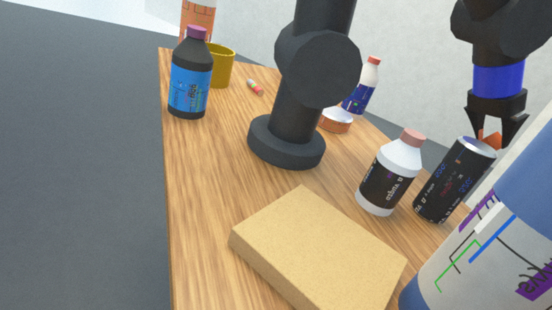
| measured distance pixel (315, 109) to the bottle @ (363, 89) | 31.4 centimetres |
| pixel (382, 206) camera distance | 41.1 centimetres |
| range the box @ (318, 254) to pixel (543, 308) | 17.2 centimetres |
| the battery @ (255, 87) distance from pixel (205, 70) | 23.3 centimetres |
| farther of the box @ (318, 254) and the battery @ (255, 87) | the battery |
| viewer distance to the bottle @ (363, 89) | 69.4 centimetres |
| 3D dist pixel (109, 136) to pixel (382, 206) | 191.0 centimetres |
